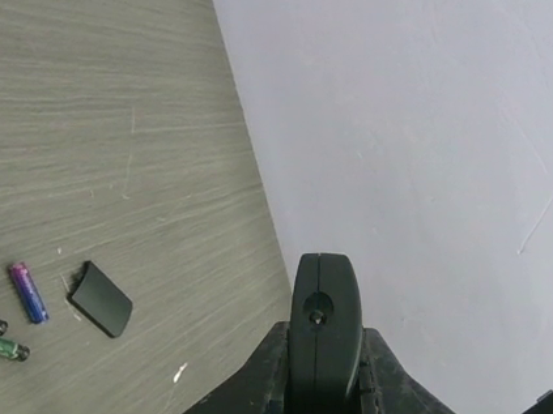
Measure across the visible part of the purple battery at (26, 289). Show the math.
True span ~ 4.2 cm
Edge pixels: (15, 264), (41, 322)
Apparent span = sqrt((41 - 15)**2 + (322 - 264)**2) = 64 px
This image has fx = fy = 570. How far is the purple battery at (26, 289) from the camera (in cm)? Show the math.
Depth = focal length * true span / apparent span = 570 * 4.2 / 64 = 37.4 cm
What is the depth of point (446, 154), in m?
0.714
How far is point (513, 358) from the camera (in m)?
0.759
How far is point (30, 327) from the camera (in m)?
0.384
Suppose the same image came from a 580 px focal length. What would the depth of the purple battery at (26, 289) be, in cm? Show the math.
Depth = focal length * true span / apparent span = 580 * 4.2 / 64 = 38.1 cm
